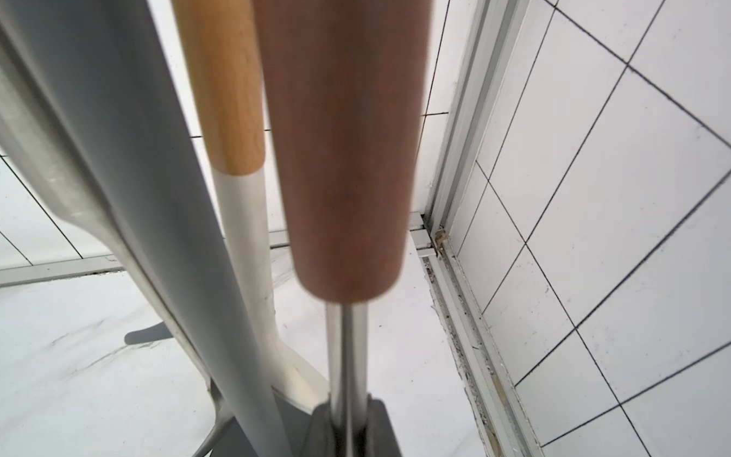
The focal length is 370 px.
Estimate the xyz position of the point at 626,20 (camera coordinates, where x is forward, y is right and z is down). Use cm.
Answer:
(22.2, 15.5, -11.6)

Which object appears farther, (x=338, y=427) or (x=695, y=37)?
(x=695, y=37)

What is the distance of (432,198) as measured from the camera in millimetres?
483

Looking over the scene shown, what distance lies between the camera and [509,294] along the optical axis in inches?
15.41

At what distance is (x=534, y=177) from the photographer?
325 millimetres

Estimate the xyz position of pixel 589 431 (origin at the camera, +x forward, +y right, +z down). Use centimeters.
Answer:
(30.4, 17.7, 14.9)

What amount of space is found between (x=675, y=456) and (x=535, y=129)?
226 millimetres

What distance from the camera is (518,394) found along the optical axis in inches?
15.69

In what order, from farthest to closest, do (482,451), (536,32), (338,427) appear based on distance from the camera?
1. (482,451)
2. (536,32)
3. (338,427)

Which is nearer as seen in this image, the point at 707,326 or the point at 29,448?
the point at 707,326

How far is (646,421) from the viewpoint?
0.251m

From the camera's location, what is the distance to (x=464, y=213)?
46.2cm

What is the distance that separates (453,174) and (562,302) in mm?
179

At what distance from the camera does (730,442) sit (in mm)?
202

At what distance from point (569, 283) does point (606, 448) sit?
0.114 meters

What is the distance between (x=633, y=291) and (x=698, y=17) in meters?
0.148

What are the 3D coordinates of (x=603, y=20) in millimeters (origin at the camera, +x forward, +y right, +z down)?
(237, 152, -124)

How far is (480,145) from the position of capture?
0.403 m

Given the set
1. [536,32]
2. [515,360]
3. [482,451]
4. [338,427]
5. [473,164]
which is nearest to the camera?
[338,427]

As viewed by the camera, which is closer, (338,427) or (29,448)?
(338,427)

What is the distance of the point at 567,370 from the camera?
0.319 meters

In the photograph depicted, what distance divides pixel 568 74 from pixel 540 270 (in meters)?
0.155

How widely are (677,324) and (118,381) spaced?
0.438 metres
